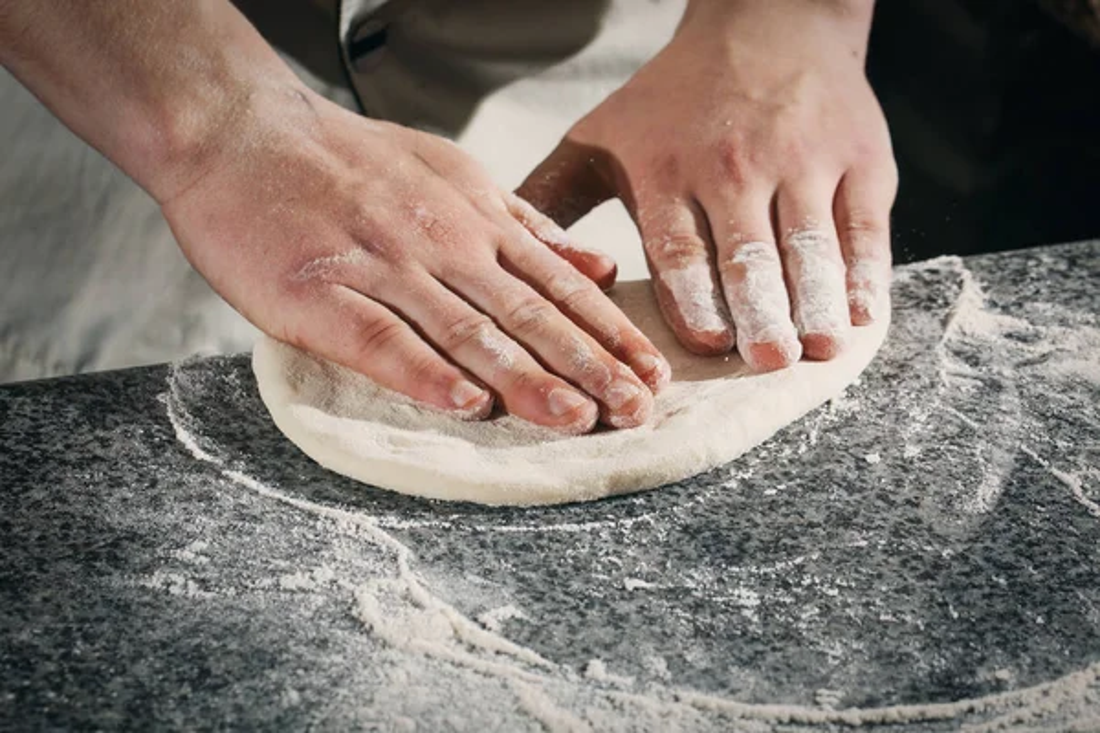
[request] What is the depth value of the pizza dough near (534, 453)? [centimetres]
[reply] roughly 67.2 cm
[request] What is the depth value of point (43, 242)? [centimetres]
[reply] roughly 90.0 cm
[request] What is the depth value of point (116, 123)? [centimetres]
[reply] roughly 76.3 cm
[request] What is the depth value of point (235, 32)? [centimetres]
[reply] roughly 77.8 cm
[request] What is the depth value of point (327, 559)? [centimetres]
[reply] roughly 63.3 cm
[request] Please estimate how far point (43, 242) lies from the pizza dough near (534, 453). [centimetres]
[reply] roughly 35.3 cm
